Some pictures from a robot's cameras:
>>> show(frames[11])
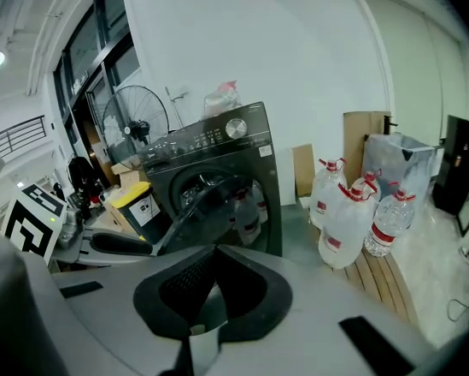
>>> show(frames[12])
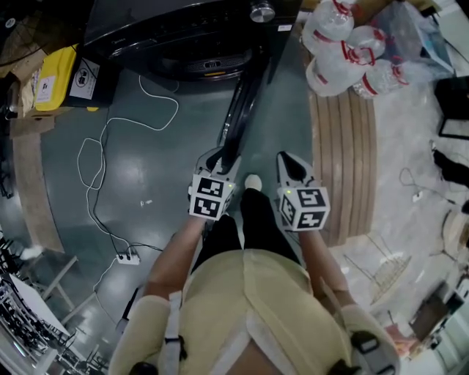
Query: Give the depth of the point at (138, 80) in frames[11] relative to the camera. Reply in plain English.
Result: The depth is 1144 millimeters.
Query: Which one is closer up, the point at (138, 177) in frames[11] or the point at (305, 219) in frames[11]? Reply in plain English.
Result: It looks like the point at (305, 219) in frames[11] is nearer.
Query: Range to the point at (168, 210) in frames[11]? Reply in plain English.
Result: Approximately 662 millimeters.
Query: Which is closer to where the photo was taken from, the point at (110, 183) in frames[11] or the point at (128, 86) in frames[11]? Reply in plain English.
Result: Pretty sure it's the point at (128, 86) in frames[11].
